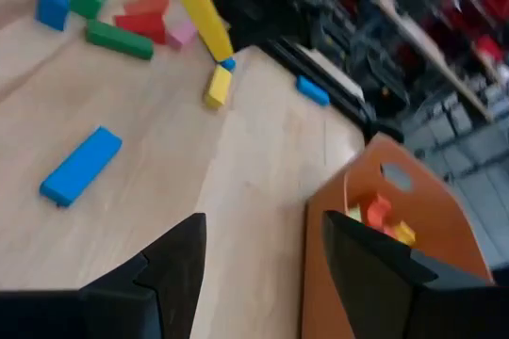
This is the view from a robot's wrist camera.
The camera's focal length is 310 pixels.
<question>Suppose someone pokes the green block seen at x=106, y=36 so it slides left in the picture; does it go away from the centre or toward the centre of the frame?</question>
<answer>away from the centre</answer>
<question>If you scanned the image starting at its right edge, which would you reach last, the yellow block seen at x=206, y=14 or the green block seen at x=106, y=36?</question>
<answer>the green block</answer>
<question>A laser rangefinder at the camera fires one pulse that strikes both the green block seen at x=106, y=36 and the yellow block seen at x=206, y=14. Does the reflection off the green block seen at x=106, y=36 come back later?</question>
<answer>yes</answer>
